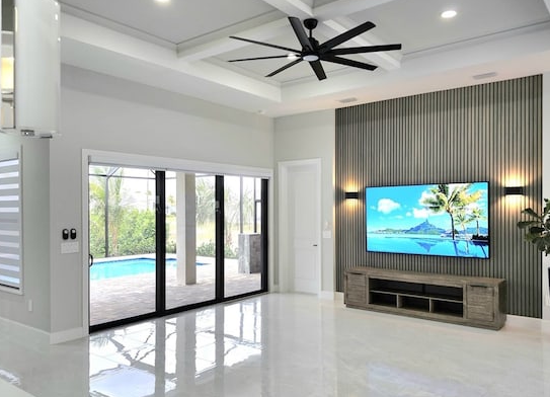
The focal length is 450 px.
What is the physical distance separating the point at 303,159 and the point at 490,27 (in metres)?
3.52

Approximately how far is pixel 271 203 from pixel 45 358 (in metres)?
4.21

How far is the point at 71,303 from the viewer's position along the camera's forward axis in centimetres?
502

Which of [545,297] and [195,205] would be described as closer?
[545,297]

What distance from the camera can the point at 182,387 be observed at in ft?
12.0

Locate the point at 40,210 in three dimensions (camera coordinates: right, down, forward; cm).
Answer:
(-261, 13, 502)

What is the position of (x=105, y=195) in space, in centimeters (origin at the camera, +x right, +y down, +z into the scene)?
(-204, -3, 545)

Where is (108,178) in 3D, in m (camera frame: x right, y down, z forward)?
(-2.02, -0.24, 5.48)

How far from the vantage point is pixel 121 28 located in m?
4.53

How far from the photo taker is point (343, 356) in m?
4.34

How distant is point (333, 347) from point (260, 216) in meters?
3.35

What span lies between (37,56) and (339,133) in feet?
20.5

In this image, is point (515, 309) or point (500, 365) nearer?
point (500, 365)

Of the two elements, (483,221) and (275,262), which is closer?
(483,221)

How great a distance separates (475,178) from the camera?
5702 millimetres

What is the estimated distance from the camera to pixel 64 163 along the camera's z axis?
4.95 m

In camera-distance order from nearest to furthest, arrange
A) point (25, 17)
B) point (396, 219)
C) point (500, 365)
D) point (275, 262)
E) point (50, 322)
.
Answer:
point (25, 17), point (500, 365), point (50, 322), point (396, 219), point (275, 262)

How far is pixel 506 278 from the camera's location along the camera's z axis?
543 cm

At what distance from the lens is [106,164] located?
5.38 meters

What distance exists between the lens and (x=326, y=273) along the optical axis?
7091 mm

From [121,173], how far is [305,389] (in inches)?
137

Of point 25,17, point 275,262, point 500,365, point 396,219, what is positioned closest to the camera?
point 25,17

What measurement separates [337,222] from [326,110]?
1784 mm
